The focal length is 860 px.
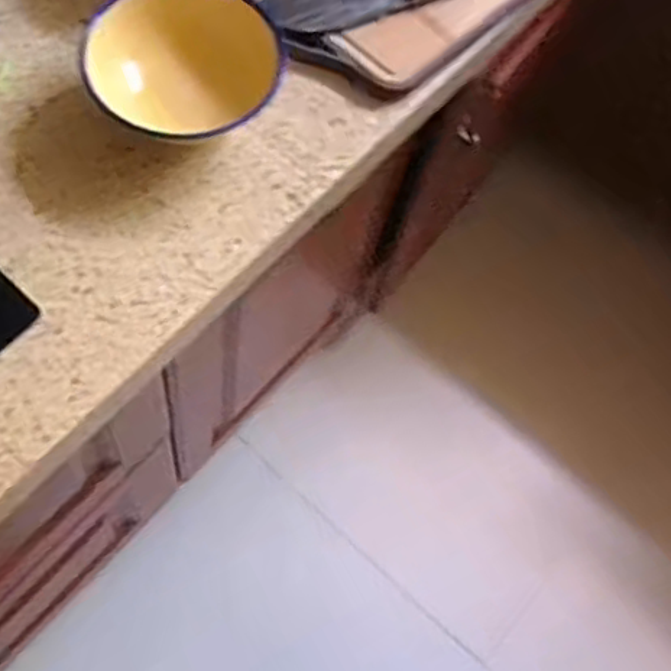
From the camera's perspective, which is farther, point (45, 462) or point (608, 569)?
point (608, 569)

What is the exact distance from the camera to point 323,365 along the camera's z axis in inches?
57.86

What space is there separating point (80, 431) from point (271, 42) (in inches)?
14.92

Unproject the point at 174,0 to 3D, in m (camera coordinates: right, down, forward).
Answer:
(-0.143, -0.296, 0.728)

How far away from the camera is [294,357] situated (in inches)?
56.48

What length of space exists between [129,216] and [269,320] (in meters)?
0.672

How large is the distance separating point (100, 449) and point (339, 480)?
0.651 meters

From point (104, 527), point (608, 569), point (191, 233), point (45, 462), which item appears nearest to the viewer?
point (45, 462)

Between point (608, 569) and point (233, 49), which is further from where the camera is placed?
point (608, 569)

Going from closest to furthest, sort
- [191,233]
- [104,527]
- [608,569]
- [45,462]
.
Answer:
1. [45,462]
2. [191,233]
3. [104,527]
4. [608,569]

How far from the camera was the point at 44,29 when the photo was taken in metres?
0.804

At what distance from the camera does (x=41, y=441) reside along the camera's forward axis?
0.647 m

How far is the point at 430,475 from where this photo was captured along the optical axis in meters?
1.519

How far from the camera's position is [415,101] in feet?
2.682

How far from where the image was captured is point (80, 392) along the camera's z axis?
668 millimetres

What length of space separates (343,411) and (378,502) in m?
0.166

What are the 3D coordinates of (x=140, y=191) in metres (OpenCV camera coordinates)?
(-0.172, -0.126, 0.737)

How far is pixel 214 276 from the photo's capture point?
2.377ft

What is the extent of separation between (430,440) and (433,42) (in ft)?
2.726

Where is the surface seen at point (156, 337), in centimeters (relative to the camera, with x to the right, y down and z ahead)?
(-14.7, 0.1, 69.7)

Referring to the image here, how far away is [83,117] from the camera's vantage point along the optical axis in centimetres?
75.4

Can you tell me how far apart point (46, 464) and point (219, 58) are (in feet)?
1.261
